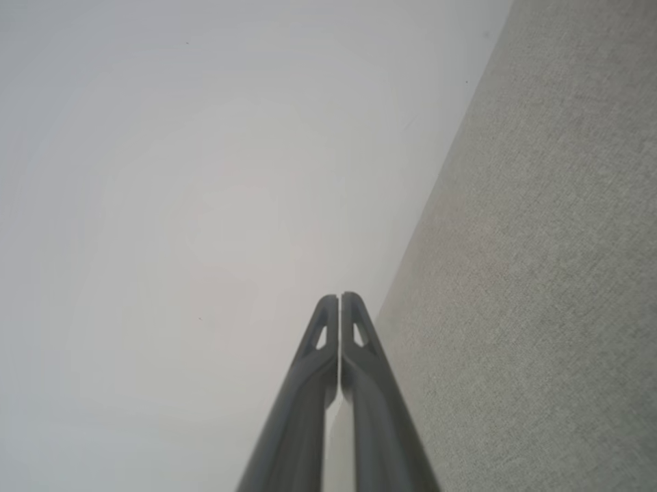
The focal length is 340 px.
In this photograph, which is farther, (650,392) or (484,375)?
(484,375)

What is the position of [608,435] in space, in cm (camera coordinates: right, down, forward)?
(12.7, 8.7, 14.7)

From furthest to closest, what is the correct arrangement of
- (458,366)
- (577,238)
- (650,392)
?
1. (458,366)
2. (577,238)
3. (650,392)

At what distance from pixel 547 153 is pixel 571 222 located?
56 millimetres

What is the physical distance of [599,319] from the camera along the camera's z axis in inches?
6.26

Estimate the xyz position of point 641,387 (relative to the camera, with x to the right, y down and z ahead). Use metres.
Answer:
(0.133, 0.061, 0.137)

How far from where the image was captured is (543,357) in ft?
0.614

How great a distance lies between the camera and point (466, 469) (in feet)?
0.759

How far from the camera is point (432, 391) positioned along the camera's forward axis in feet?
0.959

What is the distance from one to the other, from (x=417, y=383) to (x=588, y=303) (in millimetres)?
190

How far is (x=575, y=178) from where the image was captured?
18.7 centimetres

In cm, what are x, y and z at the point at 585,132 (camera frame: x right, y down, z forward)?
(14.7, -6.5, 18.7)

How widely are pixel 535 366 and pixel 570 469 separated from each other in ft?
0.168

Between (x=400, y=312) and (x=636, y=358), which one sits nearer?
(x=636, y=358)

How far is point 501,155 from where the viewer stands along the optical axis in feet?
0.874

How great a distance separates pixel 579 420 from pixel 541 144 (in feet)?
0.549

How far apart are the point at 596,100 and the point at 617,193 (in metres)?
0.061

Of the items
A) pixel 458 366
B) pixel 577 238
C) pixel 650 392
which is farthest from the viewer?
pixel 458 366

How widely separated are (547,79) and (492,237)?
11.7 centimetres

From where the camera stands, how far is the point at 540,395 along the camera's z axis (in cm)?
18.4

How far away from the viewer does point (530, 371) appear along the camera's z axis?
194mm

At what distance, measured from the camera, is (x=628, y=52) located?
168mm

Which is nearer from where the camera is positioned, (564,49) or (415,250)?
(564,49)
